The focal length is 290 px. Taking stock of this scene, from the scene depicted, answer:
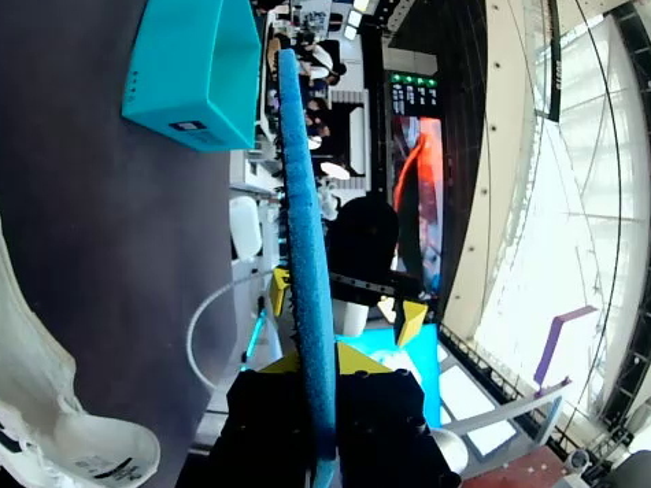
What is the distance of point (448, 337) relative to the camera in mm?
5800

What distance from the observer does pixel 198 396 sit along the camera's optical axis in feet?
1.887

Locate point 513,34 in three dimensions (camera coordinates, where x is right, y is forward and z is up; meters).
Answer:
(3.828, 3.803, 4.216)

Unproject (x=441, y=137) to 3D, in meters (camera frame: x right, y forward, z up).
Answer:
(3.008, 6.710, 2.724)

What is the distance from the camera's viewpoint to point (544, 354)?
168.0 cm

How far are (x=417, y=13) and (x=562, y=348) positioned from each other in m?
8.106

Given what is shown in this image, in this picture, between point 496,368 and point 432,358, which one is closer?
point 432,358

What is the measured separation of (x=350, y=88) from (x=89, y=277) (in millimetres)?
7612

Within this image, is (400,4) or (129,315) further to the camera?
(400,4)

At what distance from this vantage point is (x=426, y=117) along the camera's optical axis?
263.01 inches

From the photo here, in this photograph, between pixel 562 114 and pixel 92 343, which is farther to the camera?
pixel 562 114

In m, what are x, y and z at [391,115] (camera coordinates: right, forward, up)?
(1.660, 6.701, 3.230)

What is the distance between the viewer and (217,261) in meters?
0.822

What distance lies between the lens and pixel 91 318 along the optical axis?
0.853 ft

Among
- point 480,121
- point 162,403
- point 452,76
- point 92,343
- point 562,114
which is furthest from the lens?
point 452,76

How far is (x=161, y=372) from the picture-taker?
0.424m

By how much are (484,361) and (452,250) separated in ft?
9.278

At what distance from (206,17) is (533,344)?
5.762m

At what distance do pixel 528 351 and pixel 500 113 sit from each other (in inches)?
182.77

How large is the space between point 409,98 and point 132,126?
7.630 metres

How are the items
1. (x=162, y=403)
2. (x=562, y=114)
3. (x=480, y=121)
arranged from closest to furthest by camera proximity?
(x=162, y=403)
(x=562, y=114)
(x=480, y=121)

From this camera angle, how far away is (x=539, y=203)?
4.450 metres

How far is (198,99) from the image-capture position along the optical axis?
1.014 ft
